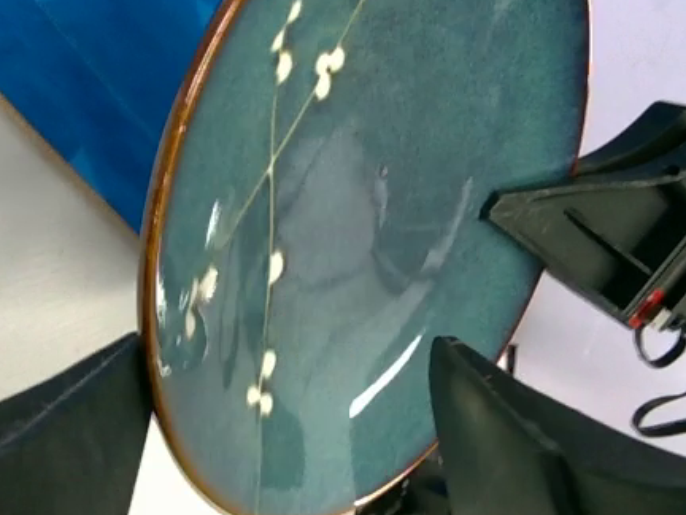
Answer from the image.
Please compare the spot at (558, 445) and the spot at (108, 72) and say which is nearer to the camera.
The nearer to the camera, of the spot at (558, 445) and the spot at (108, 72), is the spot at (558, 445).
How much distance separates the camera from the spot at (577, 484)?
In camera coordinates, the spot at (577, 484) has a depth of 68 mm.
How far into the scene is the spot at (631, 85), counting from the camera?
The camera is separated from the spot at (631, 85) by 722 mm.
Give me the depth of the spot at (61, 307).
Relative to the camera, the spot at (61, 307) sits at a depth of 283 mm.
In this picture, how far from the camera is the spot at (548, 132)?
Along the camera's viewing axis, the spot at (548, 132) is 259 mm out.
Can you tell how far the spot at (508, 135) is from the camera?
From the lens, the spot at (508, 135) is about 249 mm away.
